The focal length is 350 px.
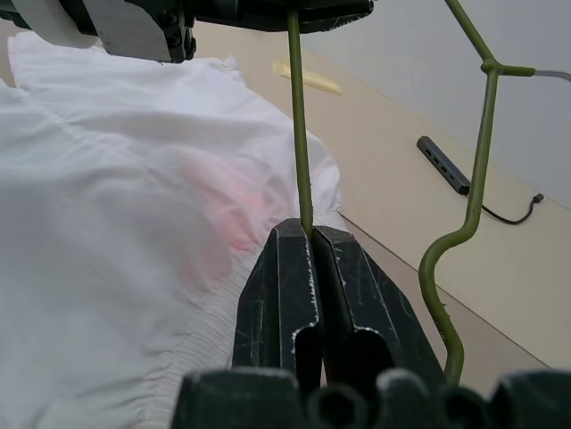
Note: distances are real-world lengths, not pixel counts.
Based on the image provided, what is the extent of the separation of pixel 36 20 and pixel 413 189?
420mm

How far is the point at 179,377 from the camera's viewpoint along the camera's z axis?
179 mm

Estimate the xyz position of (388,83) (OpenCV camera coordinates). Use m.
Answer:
(0.189, -0.230, 0.621)

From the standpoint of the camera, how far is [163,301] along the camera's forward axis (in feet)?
0.674

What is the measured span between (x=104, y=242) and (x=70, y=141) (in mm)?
98

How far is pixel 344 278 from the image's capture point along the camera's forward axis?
0.067 metres

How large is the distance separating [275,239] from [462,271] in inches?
13.39

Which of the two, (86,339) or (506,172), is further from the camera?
(506,172)

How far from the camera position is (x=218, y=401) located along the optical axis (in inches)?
1.77

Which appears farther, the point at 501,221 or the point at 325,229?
the point at 501,221

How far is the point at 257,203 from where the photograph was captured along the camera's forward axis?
0.300 meters

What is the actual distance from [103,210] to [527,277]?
1.423ft

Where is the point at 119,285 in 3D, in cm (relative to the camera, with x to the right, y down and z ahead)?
(-9.4, 4.2, 20.3)

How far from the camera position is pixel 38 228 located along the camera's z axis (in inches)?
8.32

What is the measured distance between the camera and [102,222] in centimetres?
22.9

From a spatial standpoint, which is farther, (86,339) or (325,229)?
(86,339)

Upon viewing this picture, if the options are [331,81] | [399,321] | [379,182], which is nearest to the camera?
[399,321]

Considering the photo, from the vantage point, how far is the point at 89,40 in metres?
0.146

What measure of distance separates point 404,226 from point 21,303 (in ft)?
1.106

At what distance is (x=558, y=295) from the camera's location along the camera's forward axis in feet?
1.276

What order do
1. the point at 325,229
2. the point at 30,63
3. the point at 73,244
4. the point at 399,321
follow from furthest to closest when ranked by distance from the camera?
the point at 30,63, the point at 73,244, the point at 325,229, the point at 399,321

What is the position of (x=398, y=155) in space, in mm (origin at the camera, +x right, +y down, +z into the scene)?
(172, -85, 521)

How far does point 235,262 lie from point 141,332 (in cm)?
7.8
